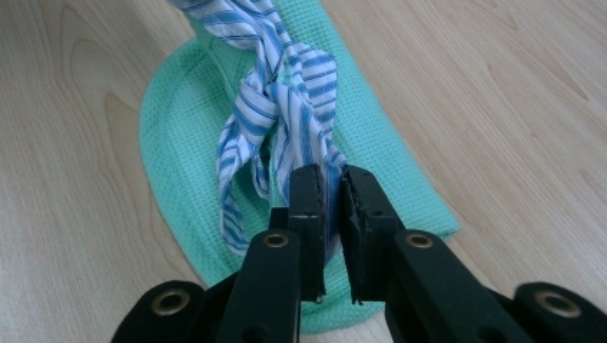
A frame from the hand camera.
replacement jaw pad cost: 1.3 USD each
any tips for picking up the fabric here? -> pinch a raised fold, grip gently
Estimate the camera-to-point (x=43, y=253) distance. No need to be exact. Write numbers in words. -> Five inches
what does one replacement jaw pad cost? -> 1.3 USD
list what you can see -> green textured cloth, striped fabric strip, black gripper jaws, wood-grain surface
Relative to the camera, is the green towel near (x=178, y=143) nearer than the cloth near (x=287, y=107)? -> No
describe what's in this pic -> A black two-jaw gripper is over a mint green textured cloth with a knotted blue and white striped strip on it, lying on a light wood-grain surface.
